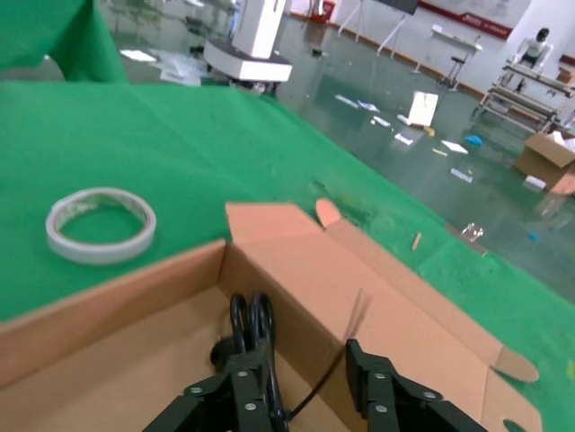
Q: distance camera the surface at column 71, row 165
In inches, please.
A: 15.6 inches.
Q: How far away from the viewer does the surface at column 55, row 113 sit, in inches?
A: 18.3 inches.
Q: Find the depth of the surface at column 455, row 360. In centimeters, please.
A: 33.1 centimeters.
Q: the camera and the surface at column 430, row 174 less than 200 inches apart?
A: Yep.
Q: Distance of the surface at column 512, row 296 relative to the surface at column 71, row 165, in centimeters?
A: 58.2 centimeters.
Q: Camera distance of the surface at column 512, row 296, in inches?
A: 18.7 inches.
